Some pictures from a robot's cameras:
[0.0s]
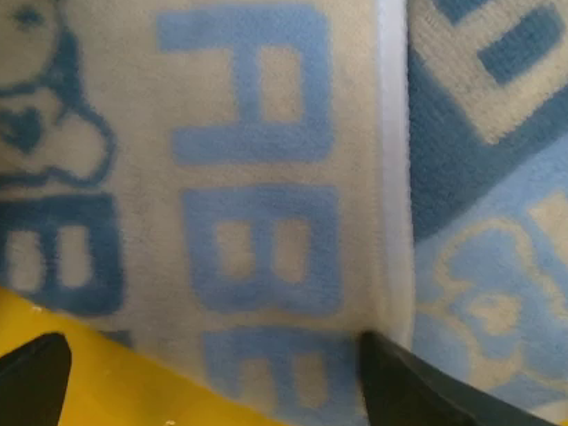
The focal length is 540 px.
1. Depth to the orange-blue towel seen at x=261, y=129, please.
about 0.129 m
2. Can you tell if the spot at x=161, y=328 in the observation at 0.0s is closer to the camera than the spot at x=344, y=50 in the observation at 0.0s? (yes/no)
no
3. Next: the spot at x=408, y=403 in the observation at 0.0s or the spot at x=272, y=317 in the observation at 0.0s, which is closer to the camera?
the spot at x=408, y=403 in the observation at 0.0s
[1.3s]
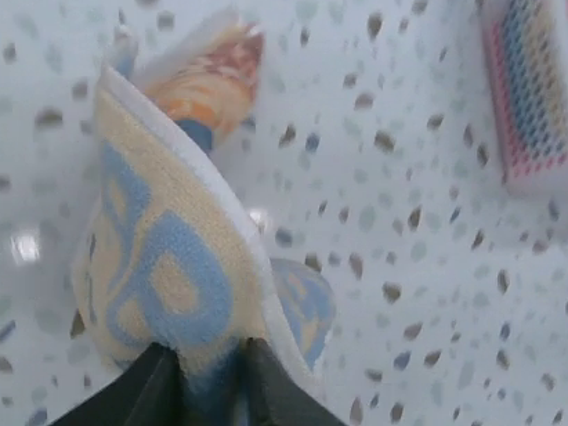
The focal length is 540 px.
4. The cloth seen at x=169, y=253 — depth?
about 0.129 m
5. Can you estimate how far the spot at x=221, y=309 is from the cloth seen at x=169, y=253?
about 0.018 m
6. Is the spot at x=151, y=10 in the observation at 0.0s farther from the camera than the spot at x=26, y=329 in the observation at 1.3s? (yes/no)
no
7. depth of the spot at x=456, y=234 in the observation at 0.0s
about 0.134 m
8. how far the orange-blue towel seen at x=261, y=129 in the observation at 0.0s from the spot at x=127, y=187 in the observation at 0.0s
about 0.037 m
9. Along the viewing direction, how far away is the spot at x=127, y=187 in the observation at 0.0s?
about 0.136 m
